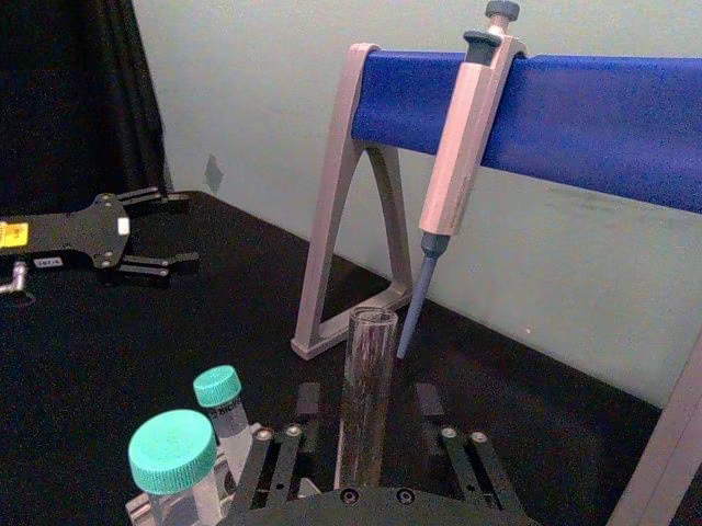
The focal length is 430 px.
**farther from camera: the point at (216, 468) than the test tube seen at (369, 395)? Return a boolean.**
true

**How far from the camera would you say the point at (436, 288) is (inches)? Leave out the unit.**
19.7

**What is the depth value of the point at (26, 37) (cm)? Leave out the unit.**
75.7

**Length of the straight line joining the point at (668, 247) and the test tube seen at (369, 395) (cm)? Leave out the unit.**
30.2

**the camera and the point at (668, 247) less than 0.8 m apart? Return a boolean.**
true

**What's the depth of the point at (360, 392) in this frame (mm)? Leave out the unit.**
142

